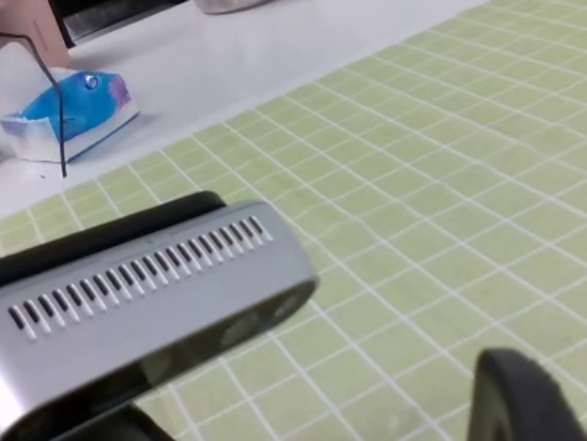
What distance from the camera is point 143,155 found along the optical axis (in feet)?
3.270

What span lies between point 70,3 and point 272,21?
127.8 cm

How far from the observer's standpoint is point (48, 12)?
1.446m

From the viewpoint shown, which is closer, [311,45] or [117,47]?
[311,45]

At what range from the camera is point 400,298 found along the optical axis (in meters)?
0.622

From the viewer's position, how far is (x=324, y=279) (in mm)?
666

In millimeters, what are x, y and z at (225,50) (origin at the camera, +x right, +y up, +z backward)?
(-97, 244, -1273)

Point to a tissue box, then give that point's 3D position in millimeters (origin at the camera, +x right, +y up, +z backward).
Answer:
(70, 113), at (-277, 134, -1096)

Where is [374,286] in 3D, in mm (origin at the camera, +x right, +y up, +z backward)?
(58, -48, -642)

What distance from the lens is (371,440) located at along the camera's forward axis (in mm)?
508

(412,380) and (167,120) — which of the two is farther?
(167,120)

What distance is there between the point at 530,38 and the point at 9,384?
0.879 meters

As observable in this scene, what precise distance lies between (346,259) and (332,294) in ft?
0.152

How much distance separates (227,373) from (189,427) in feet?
0.170

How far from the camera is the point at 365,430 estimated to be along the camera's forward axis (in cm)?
51.7

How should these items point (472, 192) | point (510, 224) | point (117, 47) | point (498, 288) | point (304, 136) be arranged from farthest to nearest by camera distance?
point (117, 47) > point (304, 136) > point (472, 192) > point (510, 224) > point (498, 288)

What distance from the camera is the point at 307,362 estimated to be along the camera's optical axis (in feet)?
1.917

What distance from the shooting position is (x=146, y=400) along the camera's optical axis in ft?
1.939
